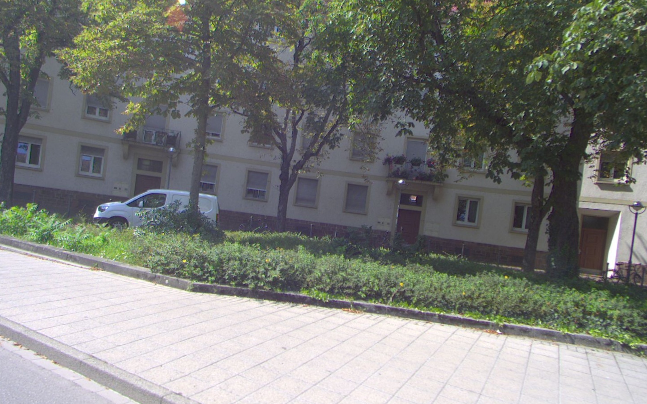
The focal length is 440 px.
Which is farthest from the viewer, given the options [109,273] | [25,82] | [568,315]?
[25,82]

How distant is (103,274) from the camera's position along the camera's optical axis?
711 cm

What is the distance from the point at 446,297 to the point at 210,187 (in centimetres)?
2066

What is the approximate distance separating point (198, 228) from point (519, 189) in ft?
67.1

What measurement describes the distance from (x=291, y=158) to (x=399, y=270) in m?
15.9

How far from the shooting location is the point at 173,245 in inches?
276

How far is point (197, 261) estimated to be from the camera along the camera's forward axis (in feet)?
22.2

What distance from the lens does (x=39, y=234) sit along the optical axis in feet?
29.9

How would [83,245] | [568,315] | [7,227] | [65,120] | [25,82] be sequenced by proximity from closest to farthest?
1. [568,315]
2. [83,245]
3. [7,227]
4. [25,82]
5. [65,120]

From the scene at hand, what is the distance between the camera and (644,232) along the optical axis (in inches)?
908

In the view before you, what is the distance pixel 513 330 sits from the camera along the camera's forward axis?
621 cm

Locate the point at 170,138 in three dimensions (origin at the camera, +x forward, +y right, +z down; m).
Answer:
(24.14, -8.55, -3.41)

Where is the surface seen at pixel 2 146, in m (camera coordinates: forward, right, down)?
(18.58, -14.11, -2.37)

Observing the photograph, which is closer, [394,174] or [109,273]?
[109,273]

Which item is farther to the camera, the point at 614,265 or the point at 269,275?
the point at 614,265

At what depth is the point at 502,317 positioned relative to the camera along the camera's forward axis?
256 inches

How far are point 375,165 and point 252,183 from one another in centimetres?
736

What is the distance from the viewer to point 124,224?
14.6m

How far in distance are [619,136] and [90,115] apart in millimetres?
24106

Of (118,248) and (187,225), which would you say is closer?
(118,248)

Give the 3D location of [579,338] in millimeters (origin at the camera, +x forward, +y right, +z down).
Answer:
(6074, 3432, 1776)

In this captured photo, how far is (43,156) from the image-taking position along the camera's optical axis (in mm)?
22309

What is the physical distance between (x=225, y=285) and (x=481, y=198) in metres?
21.7
